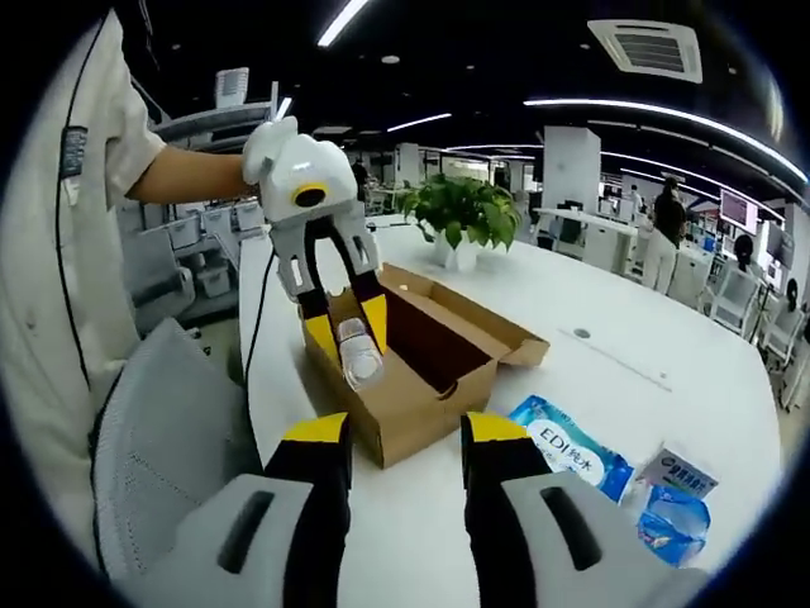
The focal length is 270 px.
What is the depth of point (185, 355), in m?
0.24
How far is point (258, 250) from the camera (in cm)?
114.7
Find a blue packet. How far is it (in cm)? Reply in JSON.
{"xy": [570, 450], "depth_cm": 21.0}
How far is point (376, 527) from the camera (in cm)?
18.2
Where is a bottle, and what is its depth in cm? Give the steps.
Position in the image: (361, 357)
Edge pixels: (341, 360), (375, 345)
Apparent size = √((375 - 341)² + (360 - 345)²) = 37 px
Physical size ≈ 2.7 cm
Distance = focal length × physical size / apparent size = 270 × 2.7 / 37 = 19.7 cm
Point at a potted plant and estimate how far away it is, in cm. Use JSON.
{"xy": [471, 214], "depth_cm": 69.7}
